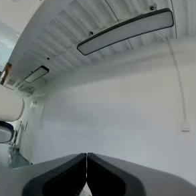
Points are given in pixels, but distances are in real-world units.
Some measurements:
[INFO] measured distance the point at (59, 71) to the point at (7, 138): 2.7 m.
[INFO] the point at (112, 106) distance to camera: 1.3 m.
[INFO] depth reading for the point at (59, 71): 2.5 m.
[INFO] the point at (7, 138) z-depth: 0.1 m.
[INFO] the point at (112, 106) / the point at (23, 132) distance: 3.4 m.
